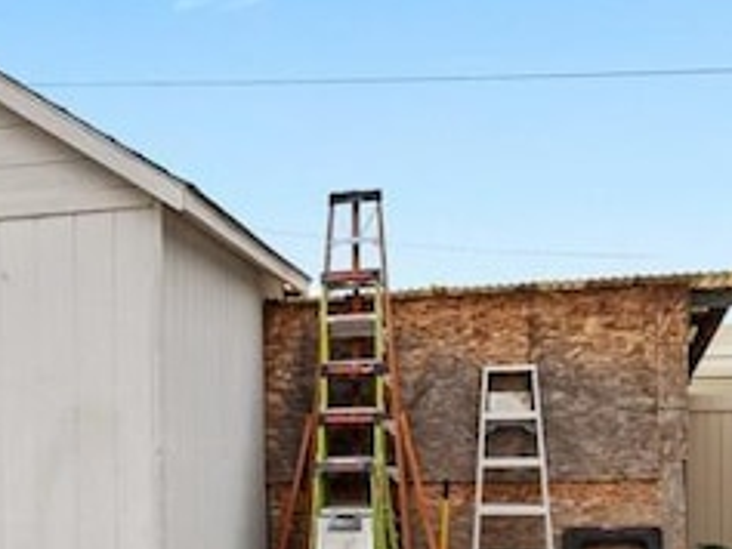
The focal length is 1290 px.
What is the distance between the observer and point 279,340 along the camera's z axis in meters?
9.35

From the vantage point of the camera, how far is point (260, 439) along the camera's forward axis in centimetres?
910

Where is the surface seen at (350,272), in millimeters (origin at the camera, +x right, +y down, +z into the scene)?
(-122, -15, 9208)

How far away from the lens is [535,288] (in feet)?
30.1

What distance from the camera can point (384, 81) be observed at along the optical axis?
672 inches

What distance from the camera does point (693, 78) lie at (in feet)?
55.4

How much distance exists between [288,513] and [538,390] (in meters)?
1.90

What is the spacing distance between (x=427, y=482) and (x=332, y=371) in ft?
3.84

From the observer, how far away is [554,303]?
30.1 feet

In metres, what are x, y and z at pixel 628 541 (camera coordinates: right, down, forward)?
(1.69, 1.75, 9.01)

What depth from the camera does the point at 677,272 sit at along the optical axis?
9.06 m

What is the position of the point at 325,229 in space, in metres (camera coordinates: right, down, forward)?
(-0.30, -0.33, 9.43)

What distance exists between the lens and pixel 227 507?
808 cm

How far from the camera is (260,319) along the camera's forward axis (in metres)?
9.26
